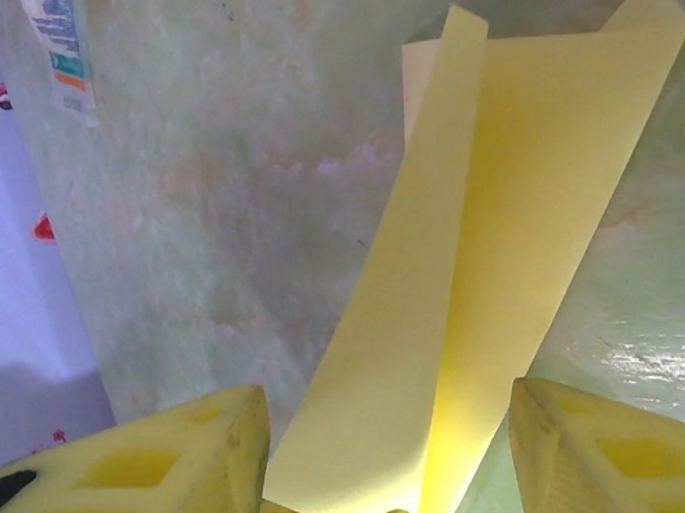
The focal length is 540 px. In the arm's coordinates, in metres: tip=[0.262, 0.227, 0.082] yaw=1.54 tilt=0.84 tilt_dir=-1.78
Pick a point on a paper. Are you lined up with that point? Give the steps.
Paper: at (500, 199)
Where the gripper would land if lowered straight down: (587, 281)
Offset right in the image ≈ -0.021 m
Offset up in the image ≈ 0.020 m
Image right, in the arm's axes = (cos(yaw), sin(yaw)) = (cos(1.54), sin(1.54)) = (0.031, 1.000)
Image up, in the arm's axes = (-sin(yaw), cos(yaw)) = (-1.000, 0.031)
Move = offset right · image right + offset up · image up = -0.021 · (0.031, 1.000) + 0.020 · (-1.000, 0.031) = (-0.021, -0.020) m
Goal = tip + move = (0.262, 0.227) + (-0.021, -0.020) = (0.241, 0.207) m
Distance to move = √((-0.021)² + (-0.020)²) = 0.029 m
Lined up (within 0.02 m)? 0.029 ≥ 0.02, so no
